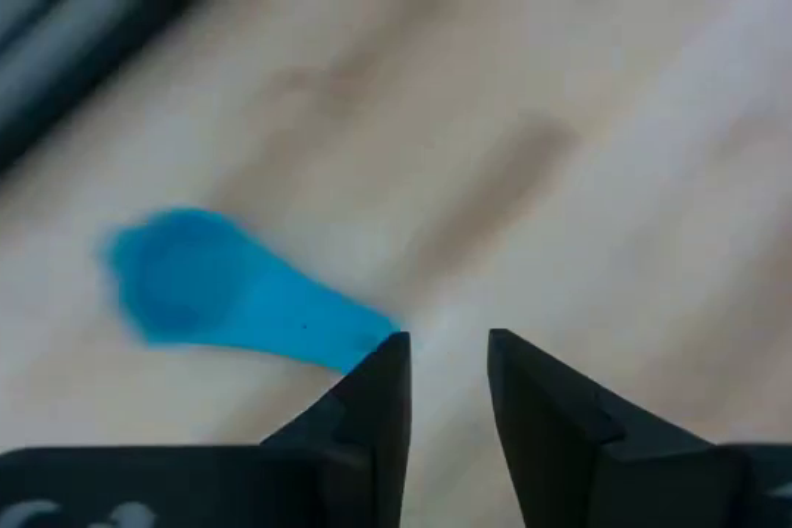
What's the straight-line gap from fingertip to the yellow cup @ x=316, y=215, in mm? I don't see the yellow cup anywhere in the frame.
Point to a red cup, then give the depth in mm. I'd need a view that shows the red cup, and this one doesn't.
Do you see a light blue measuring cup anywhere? Yep.
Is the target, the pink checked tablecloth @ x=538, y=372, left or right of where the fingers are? I don't see the pink checked tablecloth anywhere in the frame.
